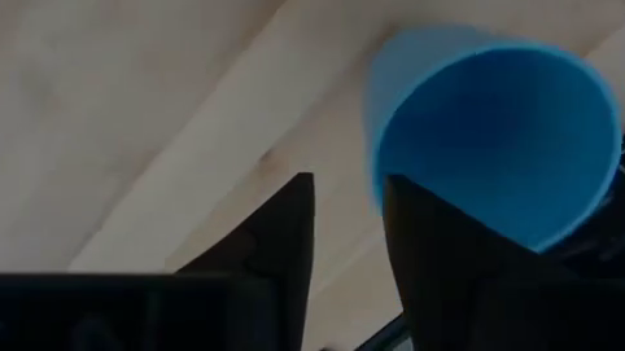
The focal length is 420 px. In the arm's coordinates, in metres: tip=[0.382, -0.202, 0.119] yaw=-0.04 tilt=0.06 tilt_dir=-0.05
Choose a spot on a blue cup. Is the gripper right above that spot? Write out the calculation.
Blue cup: at (498, 137)
Where the gripper would land: (318, 78)
Gap right in the picture ≈ 0.077 m
Gap up in the picture ≈ -0.016 m
Picture right, in the arm's axes = (cos(yaw), sin(yaw)) = (cos(-0.04), sin(-0.04)) = (0.999, -0.040)
Picture up, in the arm's axes = (-sin(yaw), cos(yaw)) = (0.040, 0.999)
Move = gap right × picture right + gap up × picture up = 0.077 × (0.999, -0.040) + (-0.016) × (0.040, 0.999) = (0.076, -0.019) m
Target = tip + move = (0.382, -0.202) + (0.076, -0.019) = (0.458, -0.221) m
Length of the move = √(0.076² + (-0.019)²) = 0.078 m
Lined up (within 0.02 m)? 0.078 ≥ 0.02, so no
